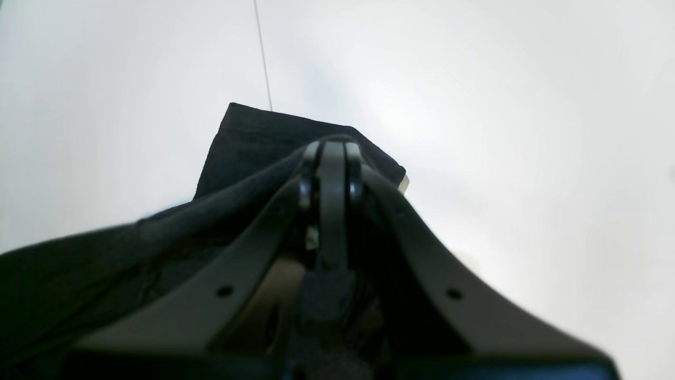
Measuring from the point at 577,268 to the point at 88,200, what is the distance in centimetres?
41.7

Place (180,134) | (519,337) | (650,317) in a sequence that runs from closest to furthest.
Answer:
(519,337) < (650,317) < (180,134)

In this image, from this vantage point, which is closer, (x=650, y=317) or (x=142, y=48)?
(x=650, y=317)

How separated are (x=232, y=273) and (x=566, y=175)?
227 mm

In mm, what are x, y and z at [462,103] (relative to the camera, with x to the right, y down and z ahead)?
(92, -65, 215)

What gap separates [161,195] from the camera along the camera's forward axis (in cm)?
26.3

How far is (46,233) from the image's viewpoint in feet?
0.950

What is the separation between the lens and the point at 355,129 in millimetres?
229

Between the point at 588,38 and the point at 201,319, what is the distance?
28.3 centimetres

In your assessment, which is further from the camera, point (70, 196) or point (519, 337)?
point (70, 196)

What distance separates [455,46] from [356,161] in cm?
17.3

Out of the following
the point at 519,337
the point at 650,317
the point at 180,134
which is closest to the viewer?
the point at 519,337

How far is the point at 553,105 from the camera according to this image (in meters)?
0.202

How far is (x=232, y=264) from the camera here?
6.6 cm

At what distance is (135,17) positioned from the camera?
0.285m

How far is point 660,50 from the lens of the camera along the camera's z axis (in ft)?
0.632

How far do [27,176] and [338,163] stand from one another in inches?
15.11

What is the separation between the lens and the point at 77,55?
0.975 feet

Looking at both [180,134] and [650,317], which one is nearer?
[650,317]

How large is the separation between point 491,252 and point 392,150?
0.102m

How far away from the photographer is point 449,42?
220mm

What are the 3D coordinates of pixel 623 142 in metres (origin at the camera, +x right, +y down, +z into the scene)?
(0.192, -0.032, 0.192)

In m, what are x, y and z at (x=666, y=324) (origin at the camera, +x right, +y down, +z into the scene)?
(0.211, 0.086, 0.181)
